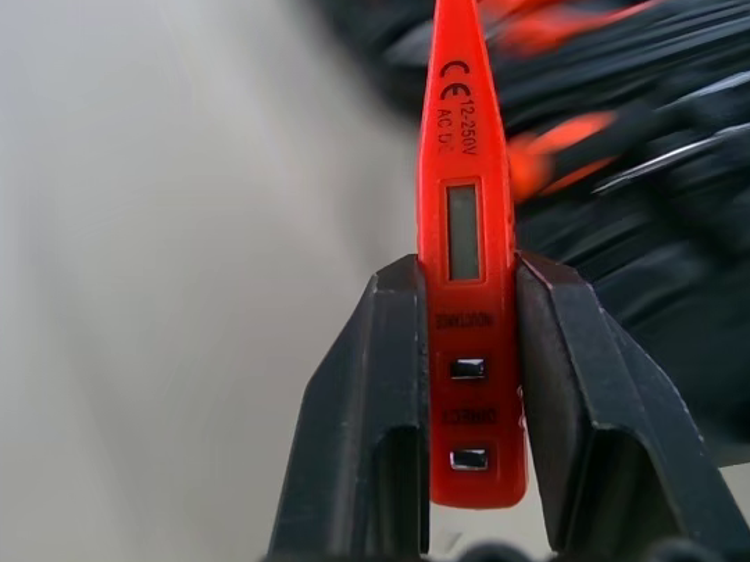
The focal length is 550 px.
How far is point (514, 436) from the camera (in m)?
0.087
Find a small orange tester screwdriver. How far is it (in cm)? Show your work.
Location: (464, 193)
Edges: (417, 211), (511, 206)
Size in pixels = sqrt((511 - 417)**2 + (211 - 206)**2) = 94 px
Actual size ~ 1.6 cm
Depth = focal length * actual size / size in pixels = 550 * 1.6 / 94 = 9.4 cm
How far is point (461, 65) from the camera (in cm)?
10.2
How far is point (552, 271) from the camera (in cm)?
8.7
